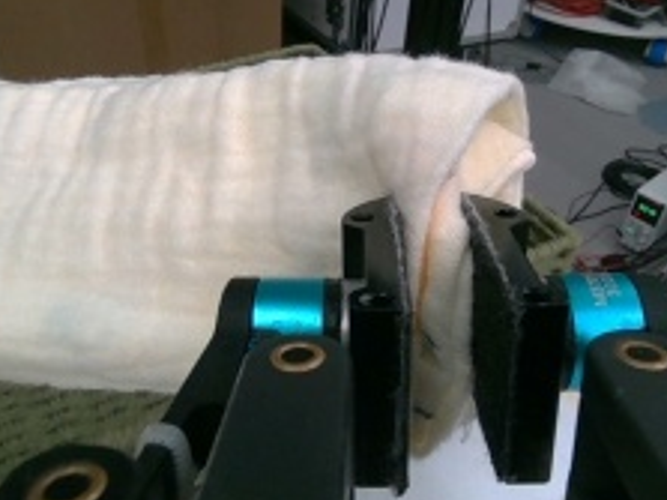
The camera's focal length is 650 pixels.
Question: how far apart pixel [426, 100] and pixel [638, 91]
Report lengths in centimeters. No need to be exact. Answer in JSON.
Answer: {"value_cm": 249}

Question: how far apart pixel [252, 450] and pixel [70, 16]
Report lengths in centimeters. No need to be exact. Answer in JSON.
Answer: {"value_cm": 177}

Question: how far apart pixel [635, 49] and pixel [28, 426]
Report lengths in centimeters. No need to be exact. Answer in JSON.
Answer: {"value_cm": 275}

Question: Could you figure out which of pixel [426, 100] and pixel [635, 49] is farther away? Answer in JSON.
Answer: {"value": "pixel [635, 49]"}

Question: how much farther is pixel [638, 91] compared to pixel [28, 426]
Report lengths in centimeters. No need to be exact. Answer in JSON.
Answer: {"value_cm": 194}

